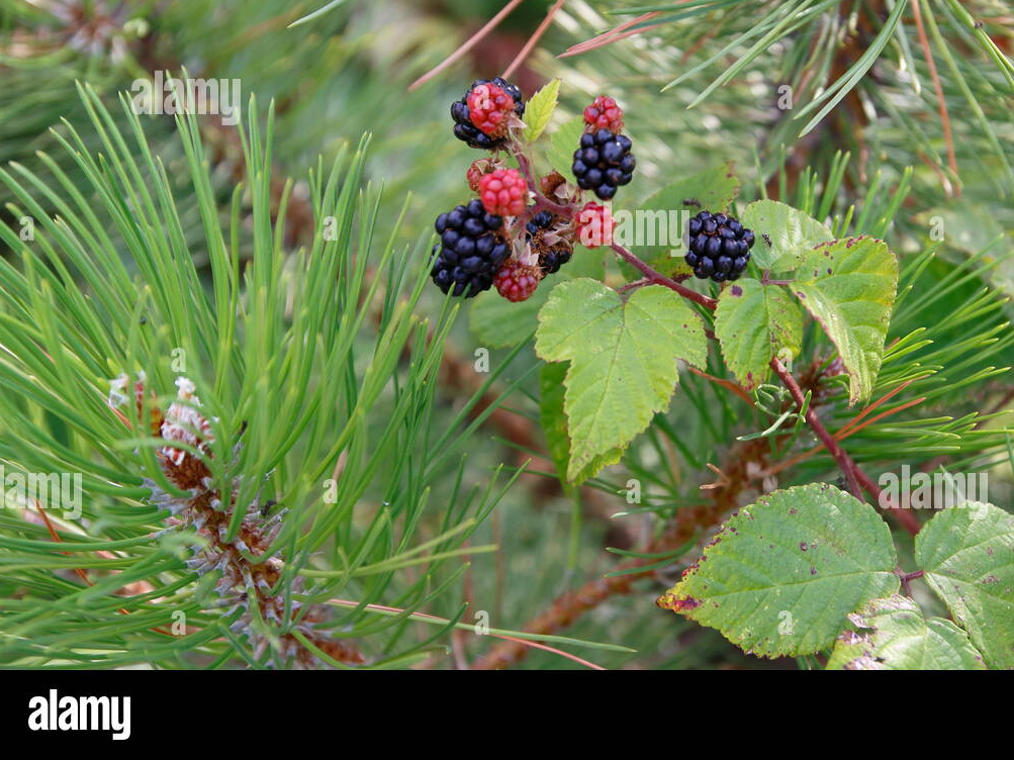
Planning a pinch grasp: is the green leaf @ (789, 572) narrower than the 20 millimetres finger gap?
No

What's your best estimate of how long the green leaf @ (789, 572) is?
47 millimetres

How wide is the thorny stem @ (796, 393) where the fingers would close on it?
3 millimetres

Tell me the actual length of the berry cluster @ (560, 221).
63 millimetres

